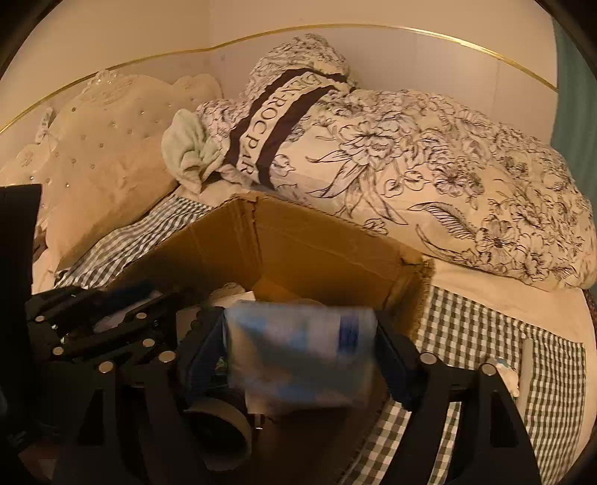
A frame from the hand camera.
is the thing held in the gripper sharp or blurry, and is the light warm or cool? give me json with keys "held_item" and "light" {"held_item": "blurry", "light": "warm"}
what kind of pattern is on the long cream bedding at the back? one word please floral
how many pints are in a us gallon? 8 us pints
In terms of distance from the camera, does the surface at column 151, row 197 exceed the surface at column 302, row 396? Yes
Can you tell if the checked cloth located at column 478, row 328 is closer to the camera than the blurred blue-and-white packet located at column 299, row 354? No
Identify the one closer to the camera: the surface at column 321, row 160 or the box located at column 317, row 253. box located at column 317, row 253
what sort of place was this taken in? it looks like a bedroom, with the camera looking over a bed.
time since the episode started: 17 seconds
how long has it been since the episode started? it's been 17 seconds since the episode started.
